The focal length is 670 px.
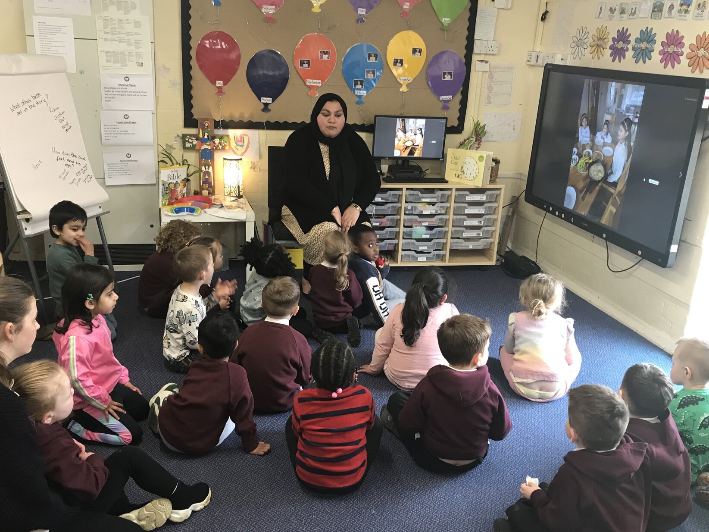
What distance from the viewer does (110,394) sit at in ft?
8.83

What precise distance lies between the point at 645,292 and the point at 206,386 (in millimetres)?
2741

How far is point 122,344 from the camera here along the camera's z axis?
347cm

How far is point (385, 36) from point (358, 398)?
10.3 ft

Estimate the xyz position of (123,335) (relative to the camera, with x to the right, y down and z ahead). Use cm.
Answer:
(-125, 38, 358)

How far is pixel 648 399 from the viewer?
7.01 feet

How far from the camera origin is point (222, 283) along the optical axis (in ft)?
11.0

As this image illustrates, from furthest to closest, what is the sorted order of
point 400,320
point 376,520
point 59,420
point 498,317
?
point 498,317 → point 400,320 → point 376,520 → point 59,420

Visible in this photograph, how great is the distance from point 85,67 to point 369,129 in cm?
193

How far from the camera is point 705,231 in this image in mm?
3504

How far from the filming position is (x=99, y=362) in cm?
262

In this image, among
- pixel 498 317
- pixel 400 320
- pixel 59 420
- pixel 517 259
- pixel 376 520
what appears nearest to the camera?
pixel 59 420

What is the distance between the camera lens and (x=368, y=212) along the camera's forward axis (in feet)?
15.3

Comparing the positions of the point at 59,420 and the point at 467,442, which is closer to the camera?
the point at 59,420

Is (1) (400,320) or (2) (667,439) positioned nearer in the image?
(2) (667,439)

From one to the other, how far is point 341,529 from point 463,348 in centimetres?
75

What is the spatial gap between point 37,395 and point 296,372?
4.08 ft

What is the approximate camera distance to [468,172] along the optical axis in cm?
481

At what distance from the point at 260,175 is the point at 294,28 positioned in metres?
1.01

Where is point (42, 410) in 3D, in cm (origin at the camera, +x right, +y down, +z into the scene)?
(-86, 40, 182)

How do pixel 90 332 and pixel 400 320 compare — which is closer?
pixel 90 332

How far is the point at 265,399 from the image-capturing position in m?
2.83

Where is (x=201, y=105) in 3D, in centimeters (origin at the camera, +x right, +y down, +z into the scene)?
(-103, -108, 454)
